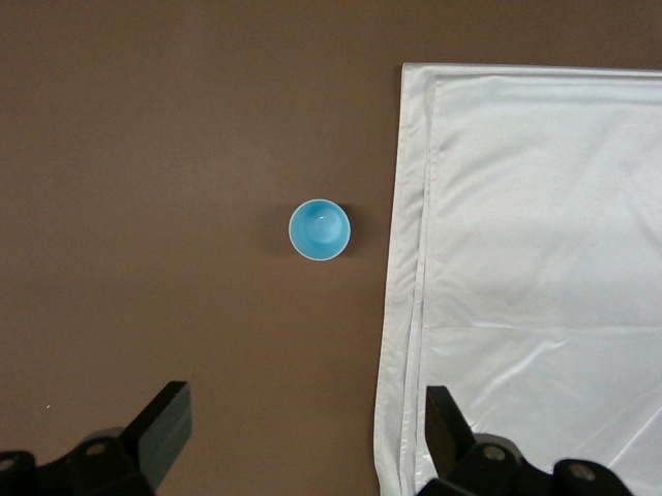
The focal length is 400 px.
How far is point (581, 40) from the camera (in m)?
0.53
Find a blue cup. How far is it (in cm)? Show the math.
Position in the image: (320, 228)
Edge pixels: (319, 198), (319, 260)
Apparent size = 260 - 198 = 62 px
True size ≈ 8.5 cm
Distance from the camera = focal length * true size / apparent size = 400 * 8.5 / 62 = 54.8 cm
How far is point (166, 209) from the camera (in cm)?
58.8
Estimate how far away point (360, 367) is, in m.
0.61
